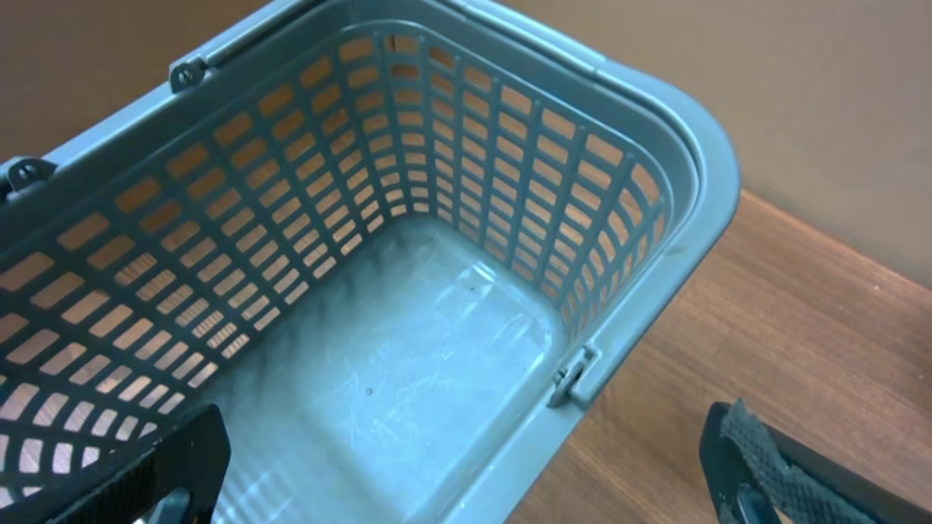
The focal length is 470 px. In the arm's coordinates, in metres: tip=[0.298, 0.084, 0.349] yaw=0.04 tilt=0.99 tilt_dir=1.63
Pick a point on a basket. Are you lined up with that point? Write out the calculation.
Basket: pixel (364, 245)
Where the gripper would land if lowered straight down: (469, 479)
Gap right in the image ≈ -0.115 m
Gap up in the image ≈ 0.250 m
Image right, in the arm's axes = (cos(yaw), sin(yaw)) = (cos(0.04), sin(0.04)) = (0.999, 0.040)
Image up, in the arm's axes = (-sin(yaw), cos(yaw)) = (-0.040, 0.999)
Move = gap right × image right + gap up × image up = -0.115 × (0.999, 0.040) + 0.250 × (-0.040, 0.999) = (-0.125, 0.245) m
Goal = tip + move = (0.298, 0.084) + (-0.125, 0.245) = (0.173, 0.329) m
Length of the move = √((-0.125)² + 0.245²) = 0.275 m
Lined up (within 0.02 m)? 0.275 ≥ 0.02, so no
